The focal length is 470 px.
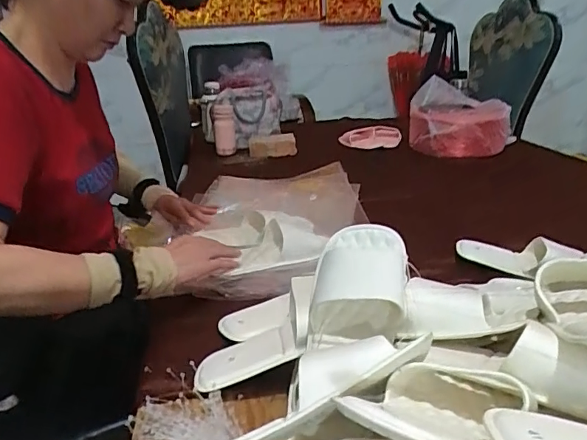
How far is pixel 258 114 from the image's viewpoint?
163.1cm

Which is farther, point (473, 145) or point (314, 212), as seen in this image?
point (473, 145)

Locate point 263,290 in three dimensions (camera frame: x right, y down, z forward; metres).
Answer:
(-0.046, 0.110, 0.734)

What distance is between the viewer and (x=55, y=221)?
0.678 m

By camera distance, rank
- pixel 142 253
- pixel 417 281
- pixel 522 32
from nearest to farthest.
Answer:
pixel 417 281 → pixel 142 253 → pixel 522 32

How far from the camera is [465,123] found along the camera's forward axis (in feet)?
4.810

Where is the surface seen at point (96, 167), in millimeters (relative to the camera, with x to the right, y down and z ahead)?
(-337, -89, 798)

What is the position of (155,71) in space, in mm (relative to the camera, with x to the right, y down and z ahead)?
(-451, -486, 1530)

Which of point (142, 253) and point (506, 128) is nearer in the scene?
point (142, 253)

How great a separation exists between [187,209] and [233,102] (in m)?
0.779

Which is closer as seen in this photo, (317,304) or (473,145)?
(317,304)

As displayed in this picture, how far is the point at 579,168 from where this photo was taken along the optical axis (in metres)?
1.646

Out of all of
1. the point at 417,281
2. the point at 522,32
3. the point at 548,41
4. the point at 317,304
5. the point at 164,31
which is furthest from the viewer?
the point at 522,32

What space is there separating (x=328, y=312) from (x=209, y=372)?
0.521 feet

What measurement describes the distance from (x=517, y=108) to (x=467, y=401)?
174.4 cm

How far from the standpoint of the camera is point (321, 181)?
1069 mm

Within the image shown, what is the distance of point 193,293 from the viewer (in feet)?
2.323

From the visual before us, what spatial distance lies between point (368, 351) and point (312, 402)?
60mm

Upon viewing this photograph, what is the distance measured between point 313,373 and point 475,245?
543 millimetres

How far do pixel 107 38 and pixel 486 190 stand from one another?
1330 millimetres

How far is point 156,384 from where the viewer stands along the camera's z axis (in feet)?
1.767

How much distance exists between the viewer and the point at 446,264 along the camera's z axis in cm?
84.0

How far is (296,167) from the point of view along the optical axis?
1.511 m
